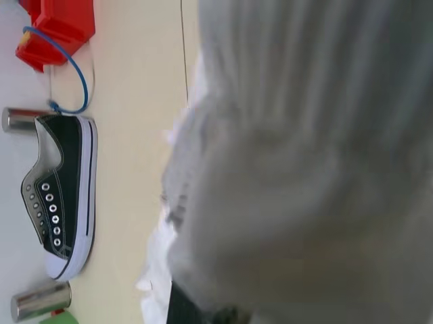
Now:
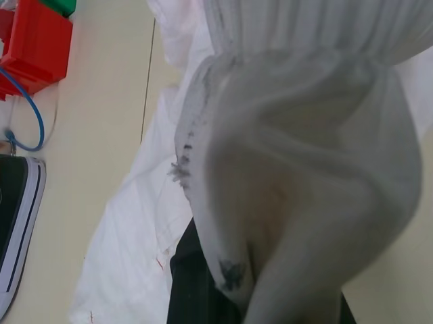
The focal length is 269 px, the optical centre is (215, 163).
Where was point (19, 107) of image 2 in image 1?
[56, 77]
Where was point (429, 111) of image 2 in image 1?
out of view
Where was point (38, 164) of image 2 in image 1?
[88, 120]
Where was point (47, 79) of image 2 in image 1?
[79, 38]
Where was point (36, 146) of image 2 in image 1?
[82, 106]
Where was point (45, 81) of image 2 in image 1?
[78, 41]
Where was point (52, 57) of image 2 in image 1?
[80, 14]
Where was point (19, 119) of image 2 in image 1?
[58, 88]
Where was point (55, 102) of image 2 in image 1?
[91, 61]
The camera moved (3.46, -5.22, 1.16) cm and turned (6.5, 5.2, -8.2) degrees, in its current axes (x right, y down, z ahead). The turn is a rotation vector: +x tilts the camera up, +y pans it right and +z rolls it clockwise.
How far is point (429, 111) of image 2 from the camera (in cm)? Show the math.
Same point in image 1: out of view, so can't triangulate
Depth ~ 12.1 cm
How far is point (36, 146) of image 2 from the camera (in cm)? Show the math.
Same point in image 1: (82, 106)
Lens distortion: small
With the camera's turn undone = (82, 106) rotated by (-6.5, -5.2, 8.2) degrees = (61, 115)
Disparity in y = 115 - 146 = -31 px
Pixels from centre = 115 - 163 = -48 px
Depth = (focal length * move down - pixels from centre * move ahead) / disparity = (269 * (-5.22) - (-48) * 1.16) / (-31) = (-1404.18 - (-55.68)) / (-31) = -1348.5 / (-31) = 43.5 cm
